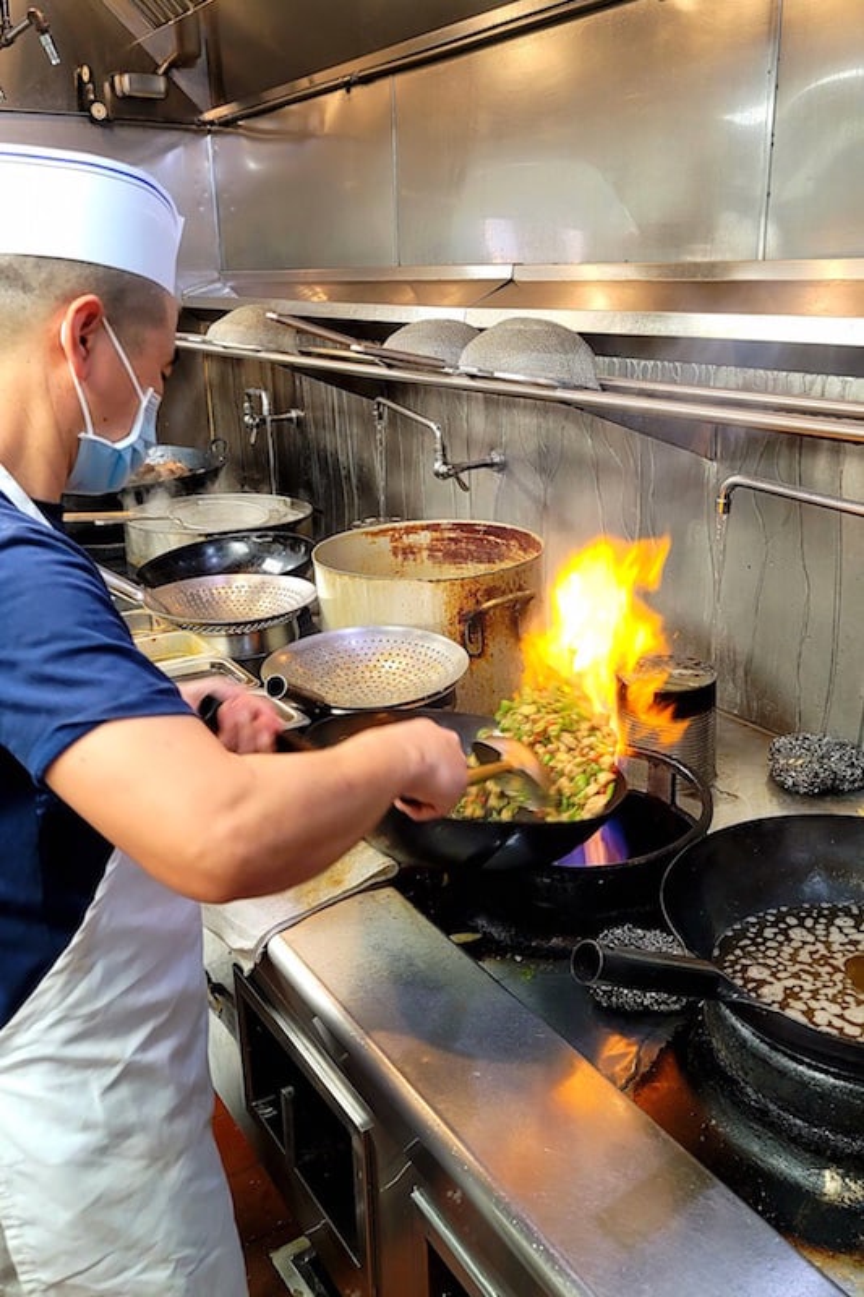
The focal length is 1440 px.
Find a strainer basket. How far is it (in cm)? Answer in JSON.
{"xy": [367, 667], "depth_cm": 209.5}
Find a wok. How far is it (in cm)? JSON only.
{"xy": [454, 830], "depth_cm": 160.4}
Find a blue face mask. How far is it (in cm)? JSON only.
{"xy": [112, 454], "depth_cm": 141.4}
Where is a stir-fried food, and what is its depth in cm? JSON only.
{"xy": [556, 751], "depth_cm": 180.8}
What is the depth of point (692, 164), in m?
2.193
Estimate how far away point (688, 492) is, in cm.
222.3
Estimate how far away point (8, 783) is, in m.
1.277
